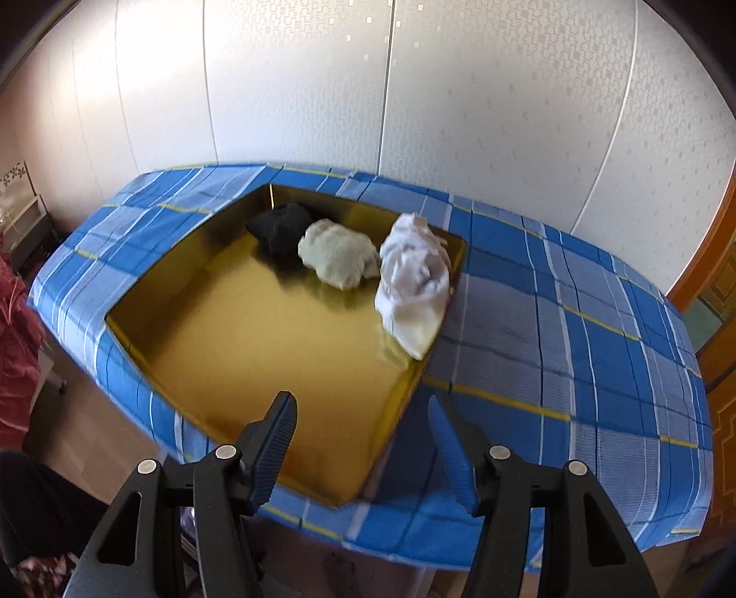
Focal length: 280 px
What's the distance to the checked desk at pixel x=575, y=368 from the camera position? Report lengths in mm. 252 millimeters
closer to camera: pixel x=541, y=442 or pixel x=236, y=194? Pixel x=541, y=442
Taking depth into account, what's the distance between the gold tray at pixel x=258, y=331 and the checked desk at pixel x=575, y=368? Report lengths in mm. 350 millimeters
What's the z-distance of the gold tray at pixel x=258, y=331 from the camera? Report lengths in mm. 264 millimeters
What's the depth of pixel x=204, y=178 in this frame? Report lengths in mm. 487 millimeters
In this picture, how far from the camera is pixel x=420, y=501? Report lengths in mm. 182 millimeters
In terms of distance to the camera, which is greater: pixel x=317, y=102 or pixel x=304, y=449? Pixel x=317, y=102
